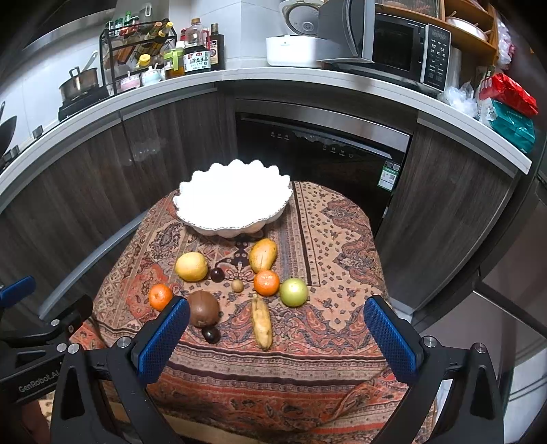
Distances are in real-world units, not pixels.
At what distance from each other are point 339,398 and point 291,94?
2.352 feet

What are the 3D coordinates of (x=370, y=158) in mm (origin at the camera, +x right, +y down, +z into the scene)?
(257, -208, 513)

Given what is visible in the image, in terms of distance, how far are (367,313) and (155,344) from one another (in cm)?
10.8

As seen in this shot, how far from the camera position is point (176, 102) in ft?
1.676

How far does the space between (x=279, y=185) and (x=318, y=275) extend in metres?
0.255

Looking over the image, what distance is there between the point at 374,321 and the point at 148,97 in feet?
2.180

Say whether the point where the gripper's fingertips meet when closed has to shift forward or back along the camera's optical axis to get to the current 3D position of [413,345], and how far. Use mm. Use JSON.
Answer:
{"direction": "back", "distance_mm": 67}

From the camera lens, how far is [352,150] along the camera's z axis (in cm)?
53.1

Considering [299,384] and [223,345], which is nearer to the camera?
[299,384]

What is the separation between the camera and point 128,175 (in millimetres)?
496

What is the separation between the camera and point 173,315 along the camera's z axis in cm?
9.0

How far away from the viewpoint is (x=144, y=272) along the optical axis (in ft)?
1.261

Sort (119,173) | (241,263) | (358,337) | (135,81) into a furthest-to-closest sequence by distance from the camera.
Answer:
(135,81) → (119,173) → (241,263) → (358,337)

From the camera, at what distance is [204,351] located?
0.282 m

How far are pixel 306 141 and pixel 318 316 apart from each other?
50.3cm

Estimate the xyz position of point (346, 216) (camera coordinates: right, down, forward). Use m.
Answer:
(0.176, -0.048, 0.518)

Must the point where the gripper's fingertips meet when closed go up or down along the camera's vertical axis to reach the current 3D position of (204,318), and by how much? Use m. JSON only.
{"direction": "down", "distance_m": 0.091}

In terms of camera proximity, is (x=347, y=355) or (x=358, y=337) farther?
(x=358, y=337)

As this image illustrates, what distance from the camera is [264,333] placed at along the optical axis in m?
0.291

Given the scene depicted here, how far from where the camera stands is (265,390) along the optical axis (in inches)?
9.62

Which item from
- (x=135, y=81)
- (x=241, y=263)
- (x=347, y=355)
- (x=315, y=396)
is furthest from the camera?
(x=135, y=81)

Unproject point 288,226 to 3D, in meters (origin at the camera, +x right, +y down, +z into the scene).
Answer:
(0.028, -0.019, 0.493)

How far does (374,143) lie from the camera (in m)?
0.483

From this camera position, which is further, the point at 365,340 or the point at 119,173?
the point at 119,173

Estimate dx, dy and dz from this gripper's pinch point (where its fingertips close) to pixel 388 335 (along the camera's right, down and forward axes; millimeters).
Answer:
(50, 9, -51)

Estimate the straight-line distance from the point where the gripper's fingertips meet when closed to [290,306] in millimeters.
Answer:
229

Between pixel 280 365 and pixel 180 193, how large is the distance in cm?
44.1
